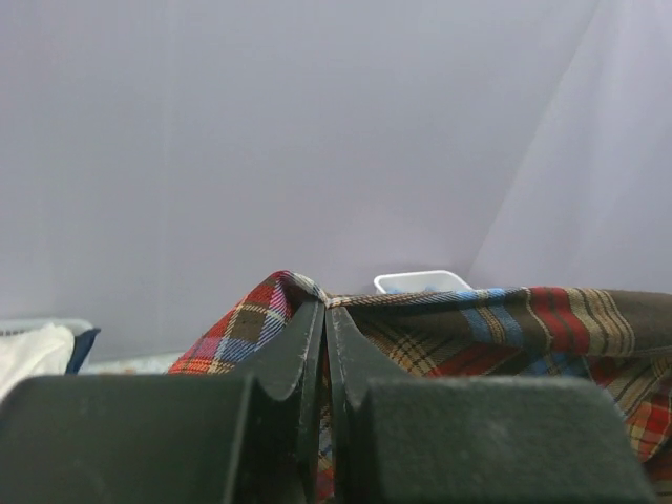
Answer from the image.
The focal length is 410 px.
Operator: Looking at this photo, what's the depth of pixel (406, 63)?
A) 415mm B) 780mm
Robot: B
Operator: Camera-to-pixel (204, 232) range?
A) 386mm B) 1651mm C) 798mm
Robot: C
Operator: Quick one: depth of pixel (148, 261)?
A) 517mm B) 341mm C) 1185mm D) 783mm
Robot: D
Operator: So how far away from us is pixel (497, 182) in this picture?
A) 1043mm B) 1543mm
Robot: A
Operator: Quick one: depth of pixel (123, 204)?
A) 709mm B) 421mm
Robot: A
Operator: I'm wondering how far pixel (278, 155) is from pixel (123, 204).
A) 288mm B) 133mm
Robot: A
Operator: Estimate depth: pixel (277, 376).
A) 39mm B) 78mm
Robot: B
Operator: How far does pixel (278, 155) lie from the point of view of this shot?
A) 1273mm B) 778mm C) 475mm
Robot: B
